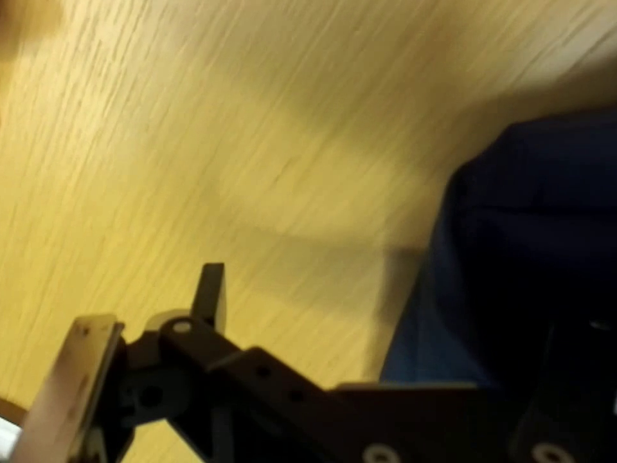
Is the point at x=261, y=200 in excess of 17 inches from the lens?
[1] Yes [2] No
[2] No
Is the point at x=283, y=41 in excess of 4 inches from the lens?
[1] Yes [2] No
[1] Yes
Is the point at x=80, y=338 in excess of 7.6 inches from the lens?
[1] Yes [2] No
[2] No
Is the point at x=349, y=412 in excess of 5 inches from the lens?
[1] Yes [2] No
[2] No
Is the point at x=86, y=418 in excess of 2 inches from the lens?
[1] No [2] Yes
[2] Yes
Is the point at x=562, y=106 in excess of 14 inches from the lens?
[1] No [2] Yes
[1] No
